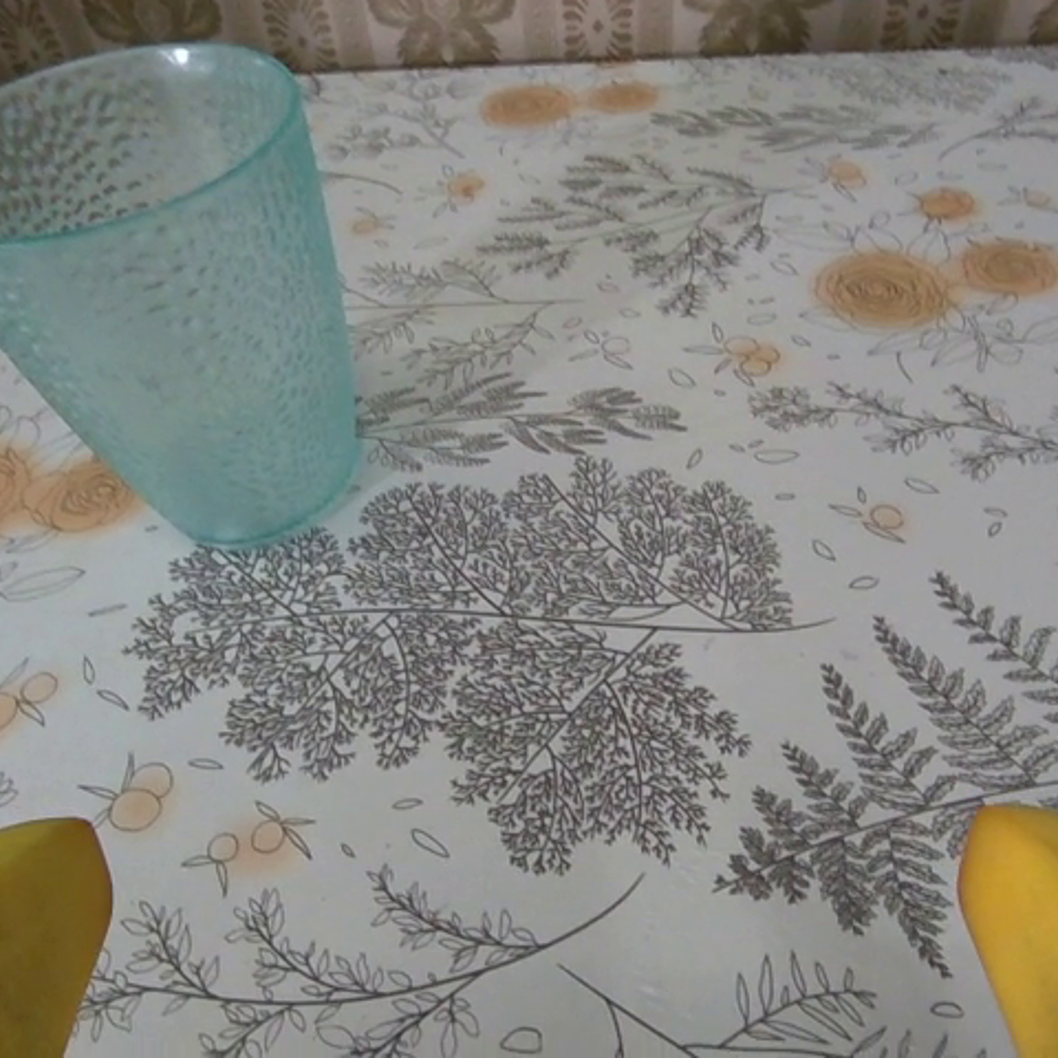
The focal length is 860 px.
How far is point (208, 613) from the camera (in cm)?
21.0
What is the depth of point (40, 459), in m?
0.250
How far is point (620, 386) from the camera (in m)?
0.248
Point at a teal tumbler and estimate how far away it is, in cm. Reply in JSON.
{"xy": [197, 247], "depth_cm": 14.7}
